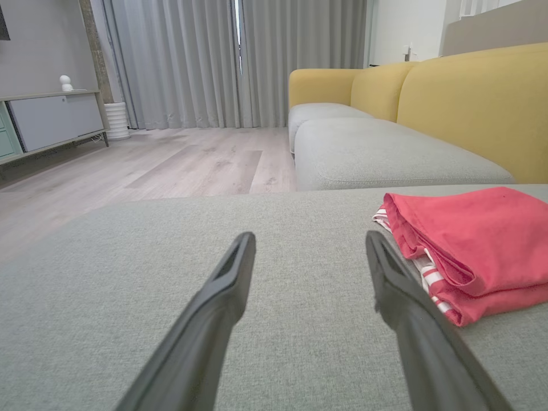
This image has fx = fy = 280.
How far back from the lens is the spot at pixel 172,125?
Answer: Approximately 370.8 cm.
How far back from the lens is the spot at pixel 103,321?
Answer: Approximately 23.9 cm.
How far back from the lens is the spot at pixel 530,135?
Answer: Approximately 65.7 cm.
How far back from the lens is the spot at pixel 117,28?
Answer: Approximately 330.5 cm.
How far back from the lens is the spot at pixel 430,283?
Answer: Approximately 22.2 cm.
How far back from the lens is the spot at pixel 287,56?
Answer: Approximately 333.7 cm.
